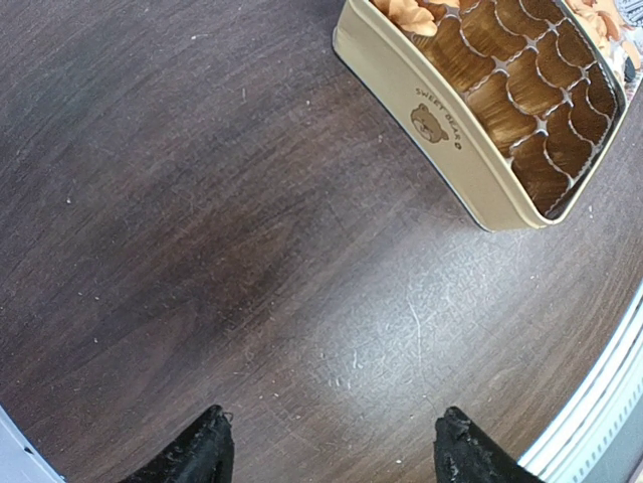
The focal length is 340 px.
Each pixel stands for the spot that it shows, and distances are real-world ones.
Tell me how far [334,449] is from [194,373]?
3.94 inches

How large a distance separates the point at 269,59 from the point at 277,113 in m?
0.04

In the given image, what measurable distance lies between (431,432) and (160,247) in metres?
0.21

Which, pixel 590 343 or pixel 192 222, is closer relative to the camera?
pixel 192 222

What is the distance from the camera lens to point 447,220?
210 mm

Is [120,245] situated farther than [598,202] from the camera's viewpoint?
No

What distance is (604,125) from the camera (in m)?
0.18

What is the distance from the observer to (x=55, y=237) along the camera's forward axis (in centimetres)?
16.0

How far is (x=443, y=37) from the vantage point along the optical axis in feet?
0.55

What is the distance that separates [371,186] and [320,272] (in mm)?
59

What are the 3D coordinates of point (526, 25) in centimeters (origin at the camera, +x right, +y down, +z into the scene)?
(14.3, -16.4, 18.0)

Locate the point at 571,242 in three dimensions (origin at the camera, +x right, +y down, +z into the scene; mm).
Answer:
(202, -8, 235)

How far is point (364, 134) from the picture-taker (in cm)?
19.9

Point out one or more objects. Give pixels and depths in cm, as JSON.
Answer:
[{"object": "tin", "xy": [472, 171], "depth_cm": 17.8}]

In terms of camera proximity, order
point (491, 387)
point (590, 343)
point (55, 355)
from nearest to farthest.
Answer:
point (55, 355)
point (491, 387)
point (590, 343)

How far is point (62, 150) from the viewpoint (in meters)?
0.16

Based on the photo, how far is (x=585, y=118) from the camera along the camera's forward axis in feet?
0.61

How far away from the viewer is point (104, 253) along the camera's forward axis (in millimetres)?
168
